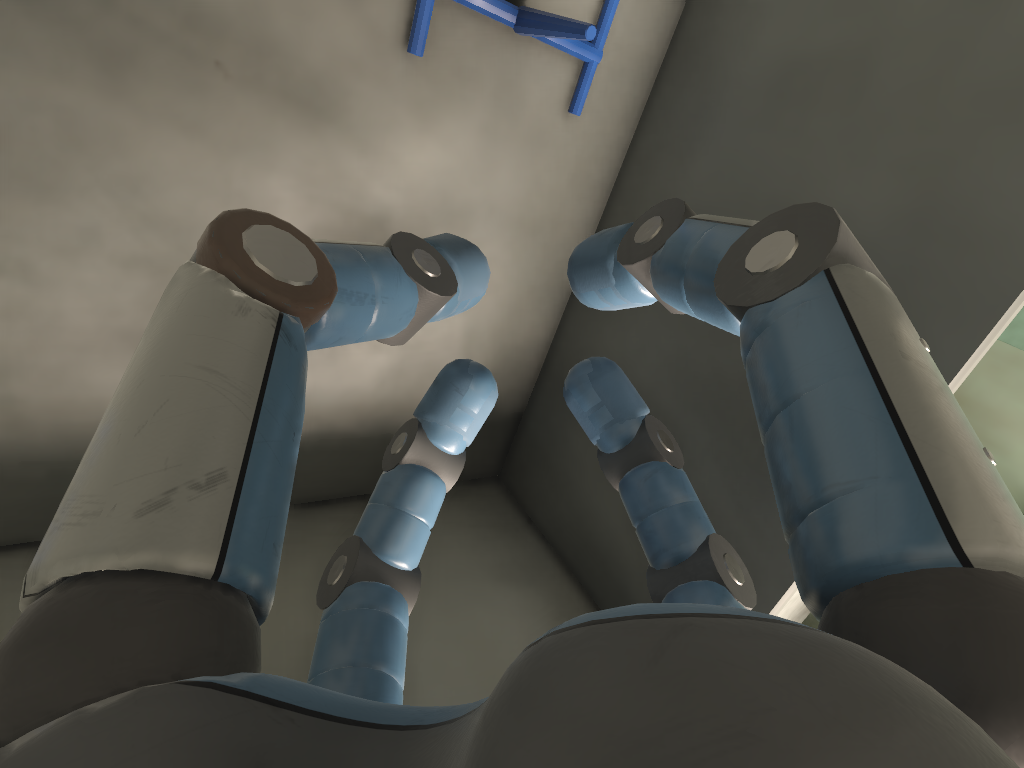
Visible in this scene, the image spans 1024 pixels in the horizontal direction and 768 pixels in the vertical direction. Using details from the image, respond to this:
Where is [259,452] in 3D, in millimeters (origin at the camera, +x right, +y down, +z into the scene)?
(-31, 8, 66)

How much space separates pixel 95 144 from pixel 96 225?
0.85 inches

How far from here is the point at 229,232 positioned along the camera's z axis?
8.5cm

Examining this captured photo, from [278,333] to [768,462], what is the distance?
72 millimetres

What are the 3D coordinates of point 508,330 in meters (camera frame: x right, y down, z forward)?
(-0.002, -0.025, 0.252)

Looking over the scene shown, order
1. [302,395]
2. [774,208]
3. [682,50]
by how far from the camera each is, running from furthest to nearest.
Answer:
[682,50] → [774,208] → [302,395]

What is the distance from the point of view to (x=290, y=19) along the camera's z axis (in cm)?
14.7

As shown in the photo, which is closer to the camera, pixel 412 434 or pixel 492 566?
pixel 412 434

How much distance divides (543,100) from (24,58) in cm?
14.7

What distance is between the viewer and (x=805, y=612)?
2.863m

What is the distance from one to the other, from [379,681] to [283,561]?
108 mm

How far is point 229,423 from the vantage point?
0.214ft

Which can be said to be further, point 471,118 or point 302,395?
point 471,118

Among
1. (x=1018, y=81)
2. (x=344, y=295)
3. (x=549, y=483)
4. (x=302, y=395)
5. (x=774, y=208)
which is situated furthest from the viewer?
(x=549, y=483)

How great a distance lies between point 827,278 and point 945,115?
0.361 ft

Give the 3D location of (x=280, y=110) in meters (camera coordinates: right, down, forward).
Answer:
(-0.067, -0.079, 0.157)

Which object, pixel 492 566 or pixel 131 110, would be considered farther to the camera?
pixel 492 566

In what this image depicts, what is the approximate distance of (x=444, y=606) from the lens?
222mm

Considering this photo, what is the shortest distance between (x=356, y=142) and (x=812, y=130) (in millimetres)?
143

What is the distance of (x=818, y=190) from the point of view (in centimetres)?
16.9

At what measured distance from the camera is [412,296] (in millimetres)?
119

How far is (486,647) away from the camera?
0.694 ft

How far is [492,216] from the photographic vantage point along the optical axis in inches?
8.43
